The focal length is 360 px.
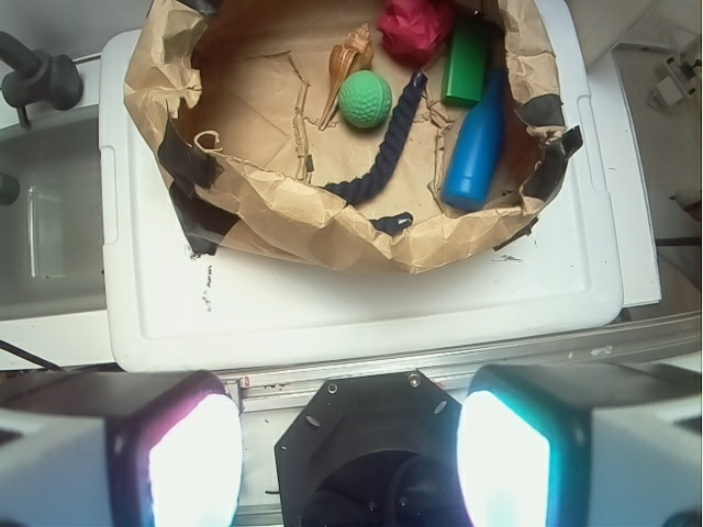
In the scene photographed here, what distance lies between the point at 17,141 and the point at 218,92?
0.725 ft

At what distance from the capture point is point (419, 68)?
28.9cm

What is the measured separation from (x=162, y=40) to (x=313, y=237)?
139 mm

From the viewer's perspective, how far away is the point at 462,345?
0.274 m

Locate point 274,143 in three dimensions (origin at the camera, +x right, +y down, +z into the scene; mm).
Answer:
(-49, -102, 291)

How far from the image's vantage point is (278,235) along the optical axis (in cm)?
18.1

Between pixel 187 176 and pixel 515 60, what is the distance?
0.183 m

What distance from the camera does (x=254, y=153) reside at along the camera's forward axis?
0.955ft

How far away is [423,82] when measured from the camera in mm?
281

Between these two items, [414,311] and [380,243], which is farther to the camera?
[414,311]

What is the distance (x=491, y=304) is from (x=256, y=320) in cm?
17.9

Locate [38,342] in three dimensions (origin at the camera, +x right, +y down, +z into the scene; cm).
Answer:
(-26.6, 6.6, 30.7)

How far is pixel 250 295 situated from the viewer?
27.8 centimetres

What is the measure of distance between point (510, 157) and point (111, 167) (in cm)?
31.7

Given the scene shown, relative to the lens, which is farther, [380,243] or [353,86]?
[353,86]

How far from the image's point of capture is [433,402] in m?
0.239

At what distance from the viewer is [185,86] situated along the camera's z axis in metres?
0.193

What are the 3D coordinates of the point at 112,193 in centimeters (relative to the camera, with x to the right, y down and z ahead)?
(-18.1, -6.2, 28.8)

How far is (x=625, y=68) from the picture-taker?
0.924 ft

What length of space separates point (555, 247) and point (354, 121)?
182mm
